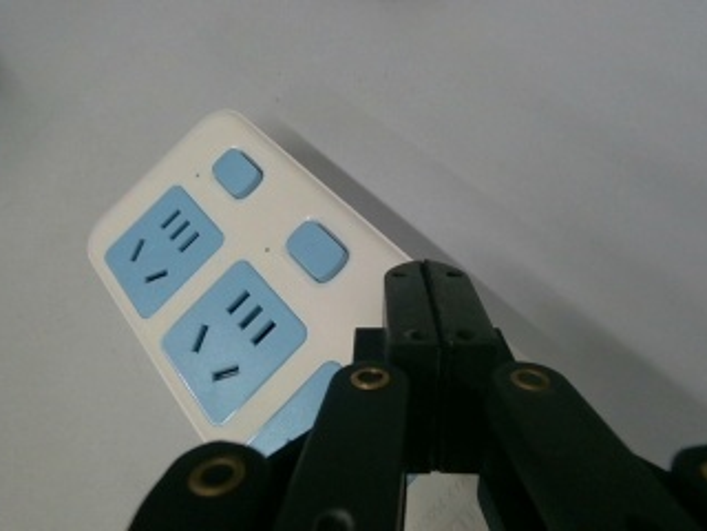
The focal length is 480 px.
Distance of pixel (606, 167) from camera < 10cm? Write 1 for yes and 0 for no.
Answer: 0
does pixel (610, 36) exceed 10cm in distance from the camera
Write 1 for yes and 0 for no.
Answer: 1
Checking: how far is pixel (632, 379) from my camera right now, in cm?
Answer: 11.8cm
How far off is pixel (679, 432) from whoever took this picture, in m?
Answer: 0.111m
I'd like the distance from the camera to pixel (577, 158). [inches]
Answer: 5.7in
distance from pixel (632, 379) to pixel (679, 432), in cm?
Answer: 1.5cm
